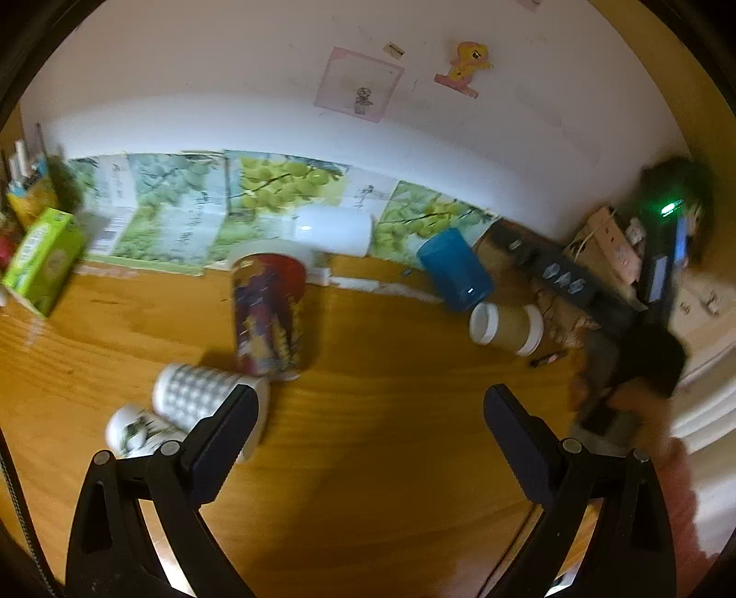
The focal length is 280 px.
Camera distance of pixel x=144, y=401 in centimetres? No need to be exact. Answer: 20
distance from pixel x=274, y=174 to pixel x=386, y=197 in centimetres? No need to be exact. Answer: 14
i need the depth for pixel x=428, y=353
Report lengths in centimetres. No need to be exact. Answer: 32
